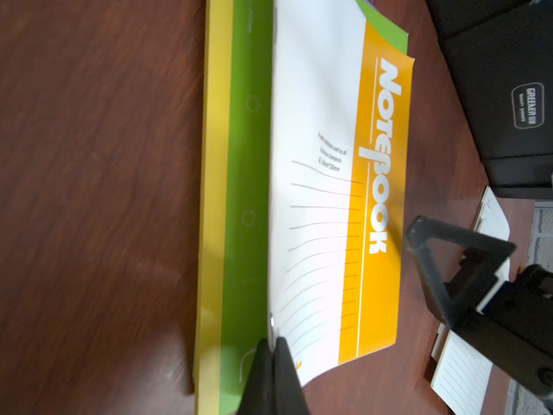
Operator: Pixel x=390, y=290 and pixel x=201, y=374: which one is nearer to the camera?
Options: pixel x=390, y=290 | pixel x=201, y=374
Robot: pixel x=201, y=374
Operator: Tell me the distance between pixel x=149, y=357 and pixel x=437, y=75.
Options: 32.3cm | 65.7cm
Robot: 32.3cm
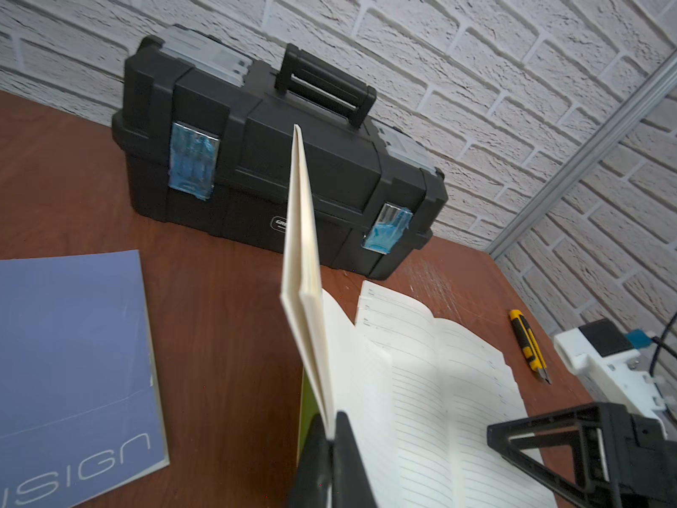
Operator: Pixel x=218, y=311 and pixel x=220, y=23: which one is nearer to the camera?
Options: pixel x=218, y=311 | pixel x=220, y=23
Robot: pixel x=218, y=311
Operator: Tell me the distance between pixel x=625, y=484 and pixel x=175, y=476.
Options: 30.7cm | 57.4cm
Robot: 30.7cm
